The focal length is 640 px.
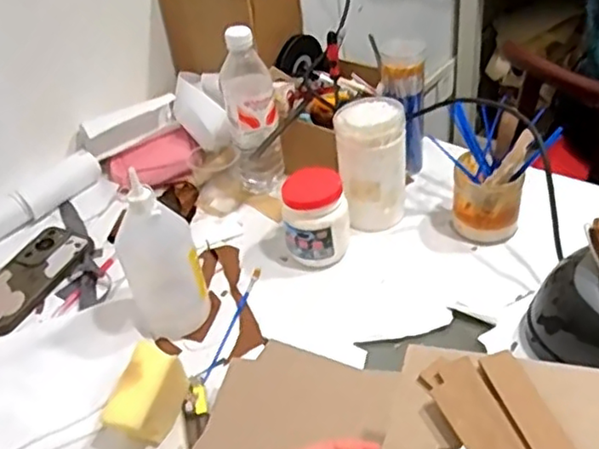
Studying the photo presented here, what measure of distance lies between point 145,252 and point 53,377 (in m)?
0.162

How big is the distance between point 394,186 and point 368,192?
0.035m

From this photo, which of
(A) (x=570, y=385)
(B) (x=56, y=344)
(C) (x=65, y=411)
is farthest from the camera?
(B) (x=56, y=344)

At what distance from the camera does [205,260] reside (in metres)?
0.802

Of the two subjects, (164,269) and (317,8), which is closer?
(164,269)

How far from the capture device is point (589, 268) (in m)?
0.600

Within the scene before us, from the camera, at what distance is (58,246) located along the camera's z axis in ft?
2.750

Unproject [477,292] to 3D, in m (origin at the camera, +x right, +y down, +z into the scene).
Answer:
(0.200, 0.076, 0.712)

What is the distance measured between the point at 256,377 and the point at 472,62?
4.976 ft

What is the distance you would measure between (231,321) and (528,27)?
1.522 meters

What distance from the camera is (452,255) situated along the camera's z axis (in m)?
0.769

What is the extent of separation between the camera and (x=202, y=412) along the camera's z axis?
629mm

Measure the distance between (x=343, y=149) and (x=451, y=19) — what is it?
1.175 metres

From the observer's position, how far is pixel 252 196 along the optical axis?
0.909 metres

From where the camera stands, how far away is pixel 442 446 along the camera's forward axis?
41.9 cm

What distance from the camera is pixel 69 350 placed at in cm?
71.0

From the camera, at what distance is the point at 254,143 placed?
860 mm

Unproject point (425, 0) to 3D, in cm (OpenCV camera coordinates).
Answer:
(33.6, -60.0, 169.9)

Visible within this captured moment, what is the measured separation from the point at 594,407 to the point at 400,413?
128 mm

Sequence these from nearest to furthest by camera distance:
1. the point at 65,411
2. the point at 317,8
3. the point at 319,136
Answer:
1. the point at 65,411
2. the point at 319,136
3. the point at 317,8

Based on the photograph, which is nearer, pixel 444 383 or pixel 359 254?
pixel 444 383

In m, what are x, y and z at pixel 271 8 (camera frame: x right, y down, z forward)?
(-0.039, -0.308, 0.917)

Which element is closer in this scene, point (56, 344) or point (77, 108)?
point (56, 344)
